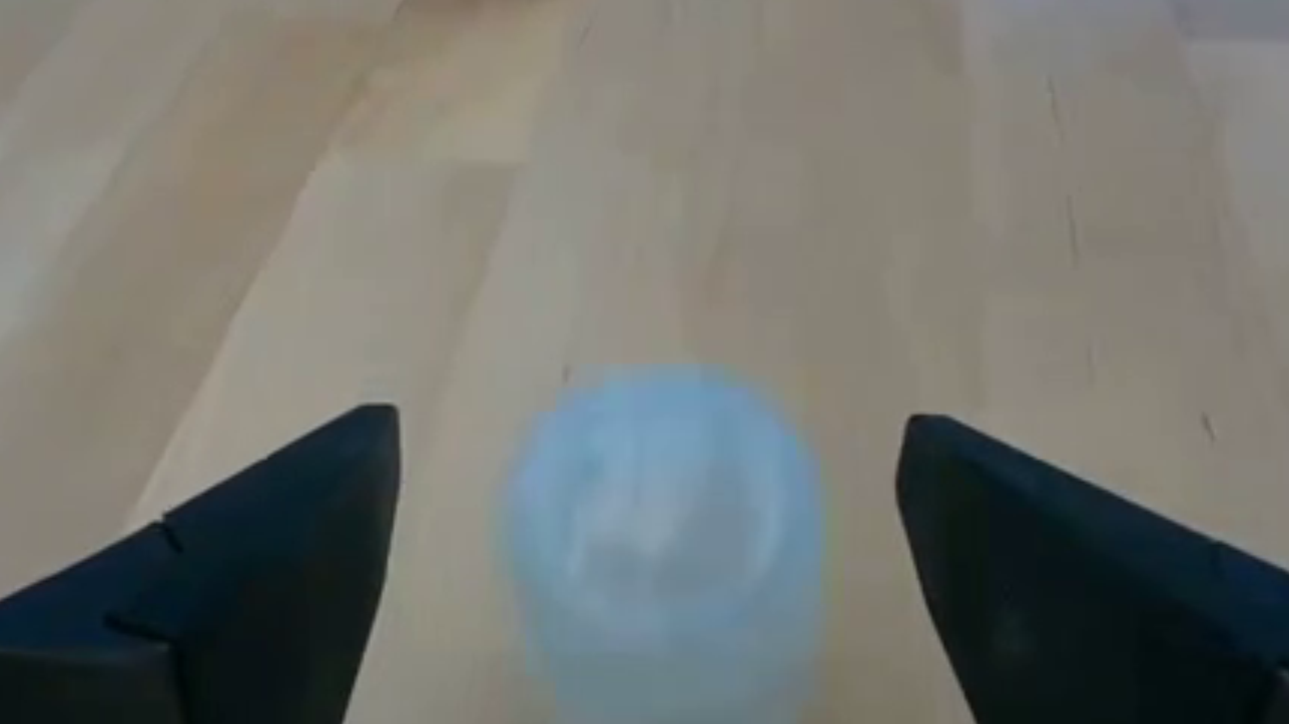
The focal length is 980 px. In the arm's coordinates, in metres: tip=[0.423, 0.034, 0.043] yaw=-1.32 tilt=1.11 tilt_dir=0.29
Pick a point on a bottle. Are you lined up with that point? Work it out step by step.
Bottle: at (665, 503)
Where the gripper would land if lowered vertically: (663, 639)
Error right in the picture ≈ 0.002 m
Error up in the picture ≈ 0.022 m
Picture right, in the arm's axes = (cos(yaw), sin(yaw)) = (cos(-1.32), sin(-1.32)) = (0.248, -0.969)
Picture up, in the arm's axes = (-sin(yaw), cos(yaw)) = (0.969, 0.248)
Move = error right × picture right + error up × picture up = 0.002 × (0.248, -0.969) + 0.022 × (0.969, 0.248) = (0.022, 0.004) m
New position = tip + move = (0.423, 0.034) + (0.022, 0.004) = (0.445, 0.038) m
Length of the move = √(0.022² + 0.004²) = 0.022 m
Lined up (within 0.02 m)? 0.022 ≥ 0.02, so no
